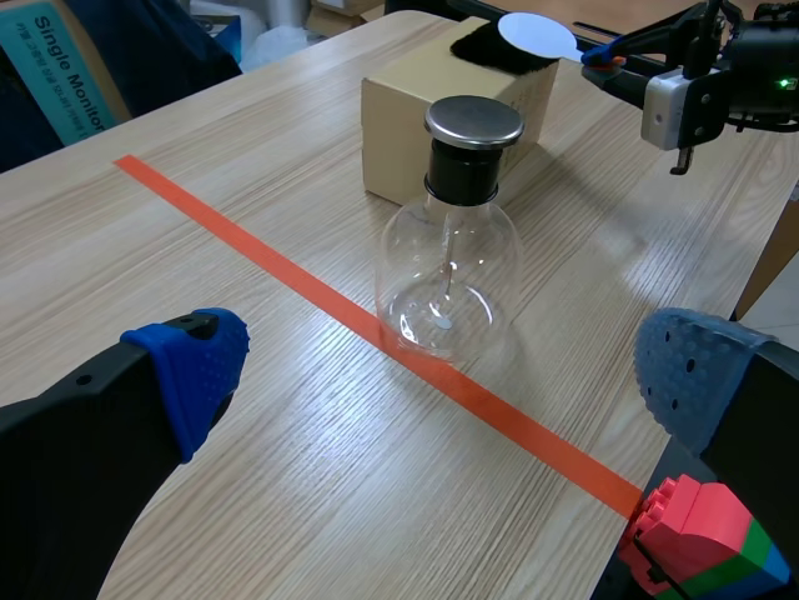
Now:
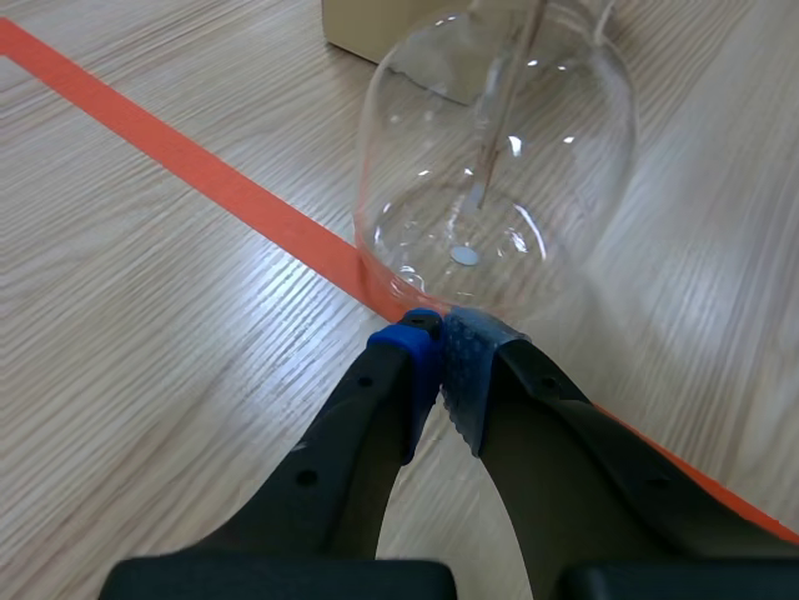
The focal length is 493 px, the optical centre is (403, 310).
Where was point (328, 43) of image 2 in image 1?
[367, 190]
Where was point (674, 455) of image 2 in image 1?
[558, 437]
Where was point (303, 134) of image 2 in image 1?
[349, 250]
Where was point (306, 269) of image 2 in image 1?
[348, 331]
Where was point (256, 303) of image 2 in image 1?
[319, 349]
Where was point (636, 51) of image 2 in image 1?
[574, 185]
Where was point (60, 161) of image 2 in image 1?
[209, 269]
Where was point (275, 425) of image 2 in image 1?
[329, 414]
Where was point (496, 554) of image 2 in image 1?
[447, 483]
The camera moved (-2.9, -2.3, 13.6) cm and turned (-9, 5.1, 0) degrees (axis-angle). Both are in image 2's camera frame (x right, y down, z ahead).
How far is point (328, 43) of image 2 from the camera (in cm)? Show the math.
Match in image 1: (367, 190)
Lens distortion: small
Corrected for the turn = (367, 190) rotated by (9, -5.1, 0) degrees = (319, 102)
Shift in y = 102 − 43 = 59 px
Pixels from centre = 102 − 310 = -208 px
Depth = (focal length × move down − pixels from centre × move ahead) / shift = (493 × (-2.3) − (-208) × 13.6) / 59 = (-1133.9 − (-2828.8)) / 59 = 1694.9 / 59 = 28.7 cm
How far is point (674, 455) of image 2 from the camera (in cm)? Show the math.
Match in image 1: (558, 437)
Lens distortion: small
Corrected for the turn = (558, 437) rotated by (9, -5.1, 0) degrees = (507, 355)
Shift in x = 507 − 674 = -167 px
Pixels from centre = 507 − 403 = 104 px
Depth = (focal length × move right − pixels from centre × move ahead) / shift = (493 × (-2.9) − 104 × 13.6) / (-167) = (-1429.7 − 1414.4) / (-167) = -2844.1 / (-167) = 17.0 cm
